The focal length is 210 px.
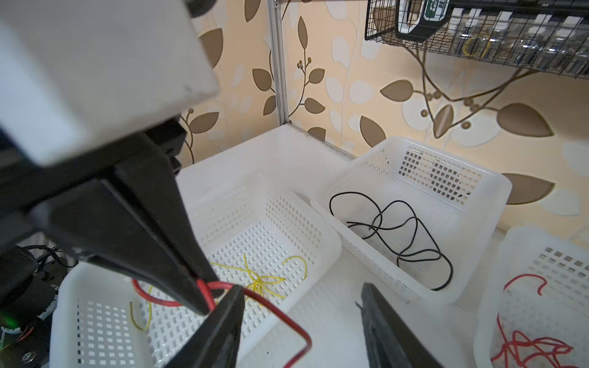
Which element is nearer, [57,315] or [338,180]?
[57,315]

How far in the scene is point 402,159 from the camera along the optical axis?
1.853ft

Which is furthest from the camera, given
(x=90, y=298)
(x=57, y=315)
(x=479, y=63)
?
(x=479, y=63)

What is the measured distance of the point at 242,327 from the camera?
33.0cm

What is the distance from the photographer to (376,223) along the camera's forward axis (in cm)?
47.2

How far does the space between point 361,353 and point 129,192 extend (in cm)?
35.9

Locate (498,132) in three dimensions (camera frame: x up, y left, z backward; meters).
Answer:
(0.086, -0.394, -0.412)

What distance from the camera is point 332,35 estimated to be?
59.2 centimetres

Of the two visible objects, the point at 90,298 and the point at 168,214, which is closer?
the point at 168,214

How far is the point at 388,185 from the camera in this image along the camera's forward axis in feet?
1.85

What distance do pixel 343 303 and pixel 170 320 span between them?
29.0 cm

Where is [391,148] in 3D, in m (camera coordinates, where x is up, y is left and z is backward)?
(0.075, -0.240, -0.552)

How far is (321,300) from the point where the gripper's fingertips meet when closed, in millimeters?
308

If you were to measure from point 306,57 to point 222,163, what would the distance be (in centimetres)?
43.6

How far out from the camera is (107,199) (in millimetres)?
81

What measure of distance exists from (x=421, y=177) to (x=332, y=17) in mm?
476

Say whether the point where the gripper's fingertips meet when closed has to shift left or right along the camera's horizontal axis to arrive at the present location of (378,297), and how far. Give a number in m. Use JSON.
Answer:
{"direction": "right", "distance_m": 0.031}

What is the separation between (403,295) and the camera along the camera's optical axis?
13.81 inches

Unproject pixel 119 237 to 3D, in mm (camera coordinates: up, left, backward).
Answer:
(-22, 73, -82)

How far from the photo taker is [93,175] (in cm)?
8.0

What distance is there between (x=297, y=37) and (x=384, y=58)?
0.33m

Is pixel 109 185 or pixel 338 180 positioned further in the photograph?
pixel 338 180

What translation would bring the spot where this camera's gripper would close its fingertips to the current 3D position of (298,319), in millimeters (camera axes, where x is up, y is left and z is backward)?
(-168, 4, -246)

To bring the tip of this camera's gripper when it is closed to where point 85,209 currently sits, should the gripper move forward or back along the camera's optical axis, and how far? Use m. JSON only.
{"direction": "back", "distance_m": 0.019}

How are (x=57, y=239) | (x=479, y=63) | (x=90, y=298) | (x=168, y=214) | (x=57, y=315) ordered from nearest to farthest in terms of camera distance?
(x=57, y=239)
(x=168, y=214)
(x=57, y=315)
(x=90, y=298)
(x=479, y=63)

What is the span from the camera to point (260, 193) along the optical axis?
0.46 meters

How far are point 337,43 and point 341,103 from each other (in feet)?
0.52
